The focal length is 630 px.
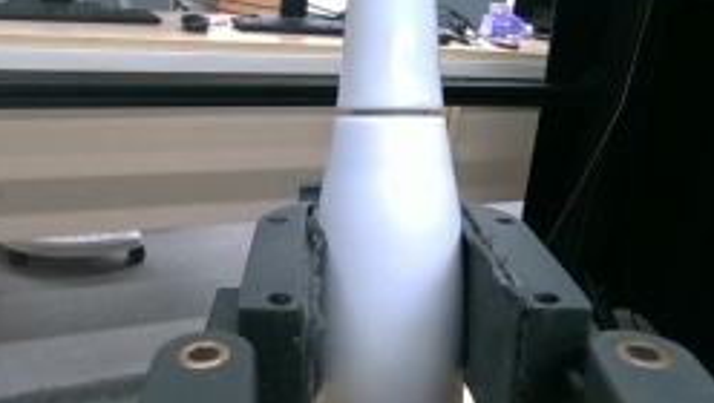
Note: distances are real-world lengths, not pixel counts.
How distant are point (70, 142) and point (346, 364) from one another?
1.243 m

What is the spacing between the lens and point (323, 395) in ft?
0.314

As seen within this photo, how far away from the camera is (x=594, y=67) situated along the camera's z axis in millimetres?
1336

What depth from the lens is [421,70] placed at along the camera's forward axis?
99mm

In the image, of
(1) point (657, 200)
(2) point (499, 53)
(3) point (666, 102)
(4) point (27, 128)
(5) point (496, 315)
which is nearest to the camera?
(5) point (496, 315)

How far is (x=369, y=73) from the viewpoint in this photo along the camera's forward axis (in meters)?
0.098

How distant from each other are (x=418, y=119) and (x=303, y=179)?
136.0cm

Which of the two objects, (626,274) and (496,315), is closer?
(496,315)

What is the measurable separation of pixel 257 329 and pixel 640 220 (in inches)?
60.20

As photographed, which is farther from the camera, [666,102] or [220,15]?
[220,15]

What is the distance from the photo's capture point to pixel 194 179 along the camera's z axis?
133.6 cm

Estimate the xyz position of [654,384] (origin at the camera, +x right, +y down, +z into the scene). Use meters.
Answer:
(0.031, 0.019, 0.065)

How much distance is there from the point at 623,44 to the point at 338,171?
1326mm

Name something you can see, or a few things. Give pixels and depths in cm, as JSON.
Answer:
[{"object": "white electric toothbrush", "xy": [387, 251], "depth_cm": 9.4}]

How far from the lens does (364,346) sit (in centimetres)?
9.3

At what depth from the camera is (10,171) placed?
1.166 metres

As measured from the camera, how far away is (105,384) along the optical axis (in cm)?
129.0

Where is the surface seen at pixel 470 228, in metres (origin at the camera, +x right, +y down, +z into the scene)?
(0.018, 0.004, 0.099)
